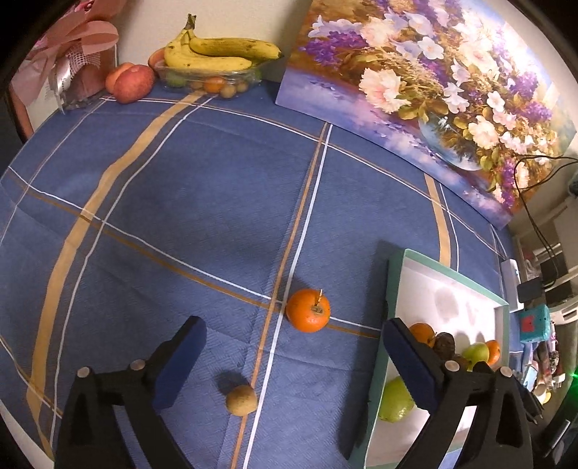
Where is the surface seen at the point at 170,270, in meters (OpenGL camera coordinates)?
(-0.105, -0.014, -0.171)

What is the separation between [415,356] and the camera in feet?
0.247

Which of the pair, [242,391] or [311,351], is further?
[311,351]

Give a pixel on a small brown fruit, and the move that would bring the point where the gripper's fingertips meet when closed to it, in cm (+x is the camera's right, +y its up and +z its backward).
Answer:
(241, 400), offset (-3.6, -7.0, 0.1)

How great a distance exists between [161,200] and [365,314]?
233mm

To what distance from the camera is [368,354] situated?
18.7cm

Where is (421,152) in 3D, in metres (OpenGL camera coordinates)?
(0.225, 0.177, -0.311)

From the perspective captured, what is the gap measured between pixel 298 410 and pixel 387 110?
1.327 feet

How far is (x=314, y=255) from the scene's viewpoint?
212 millimetres

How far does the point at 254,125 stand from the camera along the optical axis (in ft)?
0.869

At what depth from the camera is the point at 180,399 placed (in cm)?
13.2

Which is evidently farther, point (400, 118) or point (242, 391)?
point (400, 118)

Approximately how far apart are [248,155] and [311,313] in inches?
7.47

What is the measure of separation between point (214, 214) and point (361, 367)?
0.658 feet

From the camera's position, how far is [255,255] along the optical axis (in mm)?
197

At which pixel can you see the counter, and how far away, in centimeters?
(202, 202), 20.3 centimeters

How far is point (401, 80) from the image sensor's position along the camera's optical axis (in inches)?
8.94

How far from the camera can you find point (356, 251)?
226 millimetres
